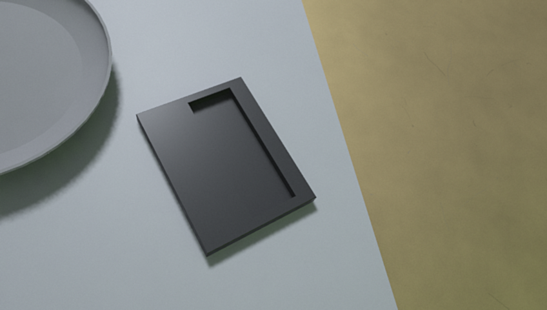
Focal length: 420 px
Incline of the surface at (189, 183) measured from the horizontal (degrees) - 0°
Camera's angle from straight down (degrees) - 28°
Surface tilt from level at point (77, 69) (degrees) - 0°
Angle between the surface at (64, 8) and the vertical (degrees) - 62°
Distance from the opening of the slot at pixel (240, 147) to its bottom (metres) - 0.007 metres
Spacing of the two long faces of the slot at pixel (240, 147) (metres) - 0.033 metres
